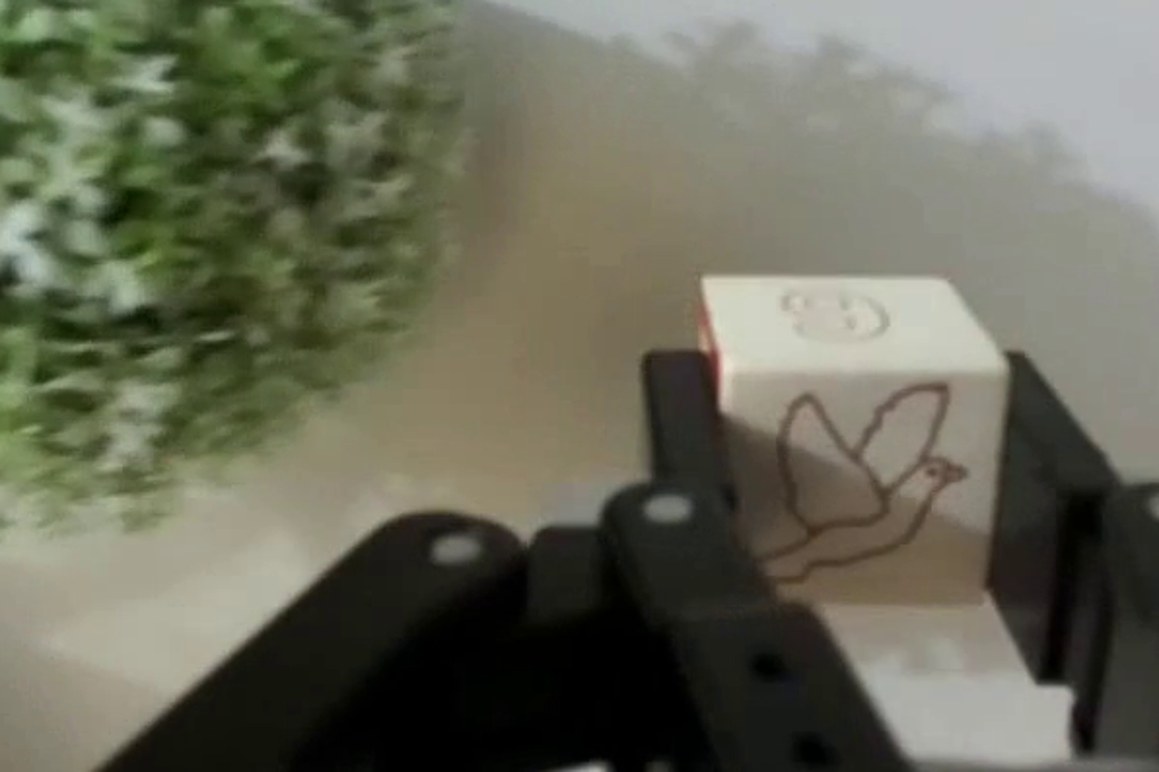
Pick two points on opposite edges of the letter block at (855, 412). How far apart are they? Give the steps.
Physical size ≈ 3.9 cm
Endpoints: (855, 277), (855, 603)
Size in the image = 603 − 277 = 326 px
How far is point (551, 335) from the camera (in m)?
0.304
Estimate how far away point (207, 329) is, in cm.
19.3
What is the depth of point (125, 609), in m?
0.312
